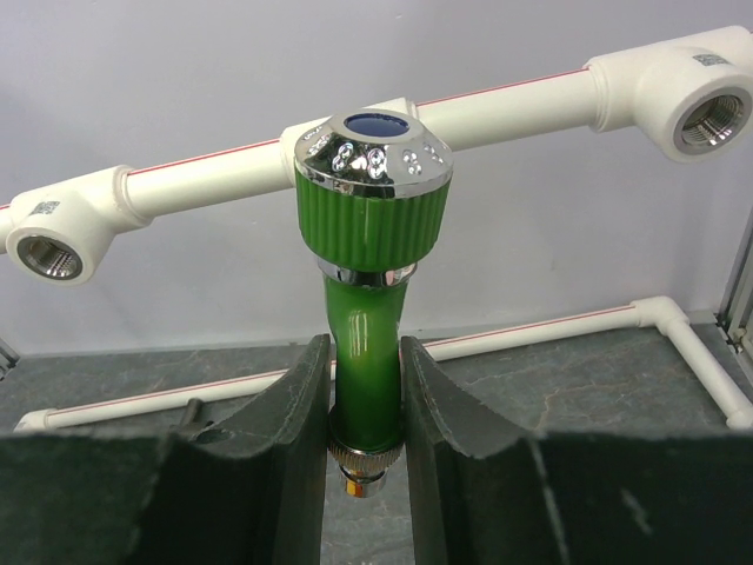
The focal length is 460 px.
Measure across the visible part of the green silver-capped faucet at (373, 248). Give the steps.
Physical size ≈ 10.3 cm
Edges: (373, 111), (373, 491)
Size in pixels = 491 - 111 = 380 px
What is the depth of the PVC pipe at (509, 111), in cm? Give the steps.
Physical size ≈ 2.4 cm
Edges: (504, 86), (515, 138)
Size in pixels = √((515 - 504)² + (138 - 86)²) = 53 px
Distance from the camera = focal length · physical size / size in pixels = 460 · 2.4 / 53 = 20.8 cm
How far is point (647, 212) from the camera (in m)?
0.52
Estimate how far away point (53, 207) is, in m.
0.21
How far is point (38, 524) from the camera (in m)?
0.03
